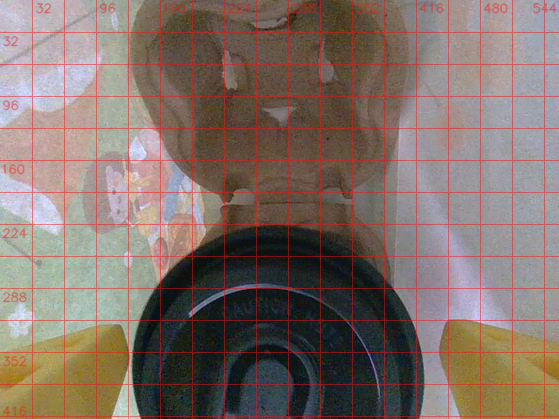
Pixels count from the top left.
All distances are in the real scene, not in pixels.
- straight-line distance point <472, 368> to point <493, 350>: 1.0 centimetres
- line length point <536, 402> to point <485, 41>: 14.4 centimetres
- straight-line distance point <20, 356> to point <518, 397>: 10.3 centimetres
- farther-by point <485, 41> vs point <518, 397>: 8.1 centimetres
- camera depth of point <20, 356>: 7.3 centimetres
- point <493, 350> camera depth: 7.3 centimetres
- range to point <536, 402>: 6.1 centimetres
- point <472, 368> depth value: 8.0 centimetres
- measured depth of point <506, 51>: 14.7 centimetres
